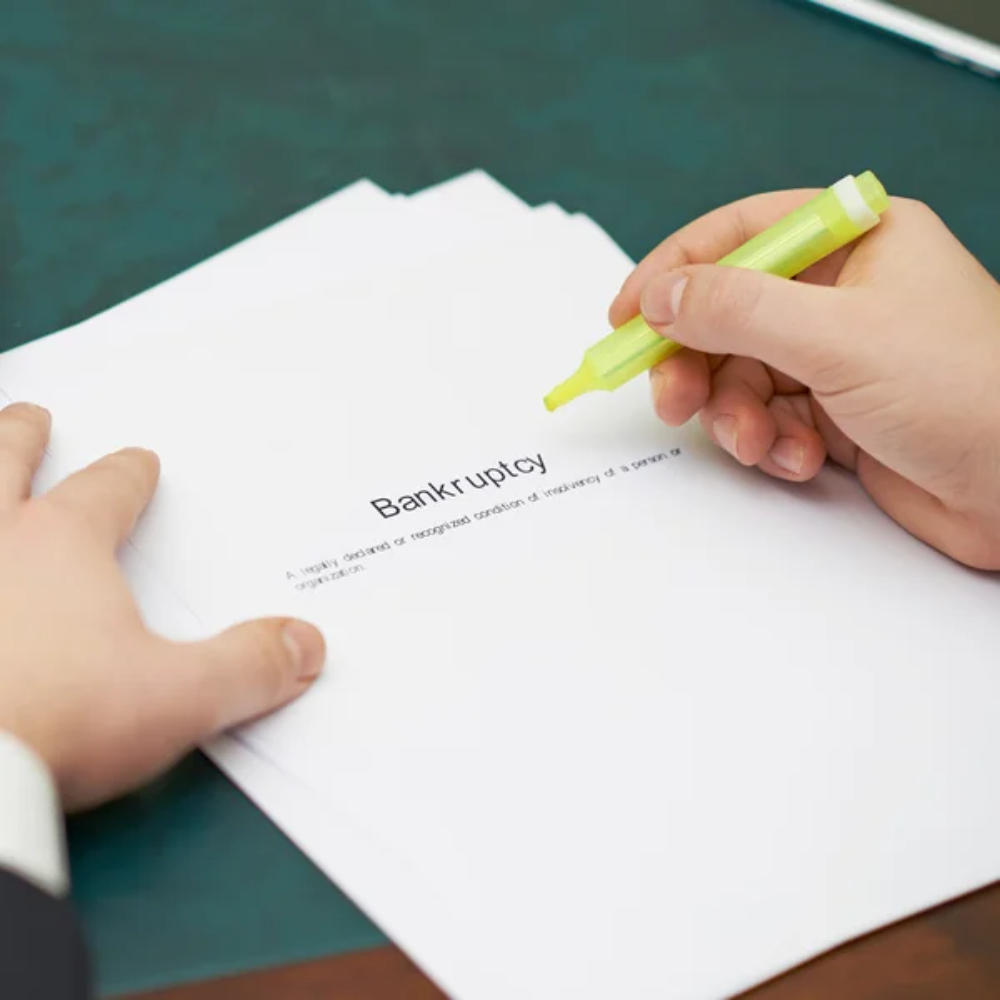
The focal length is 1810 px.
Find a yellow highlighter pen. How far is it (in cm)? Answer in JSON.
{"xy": [755, 254], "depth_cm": 52.0}
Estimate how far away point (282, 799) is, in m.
0.459
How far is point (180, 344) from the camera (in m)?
0.557
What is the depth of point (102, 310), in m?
0.586
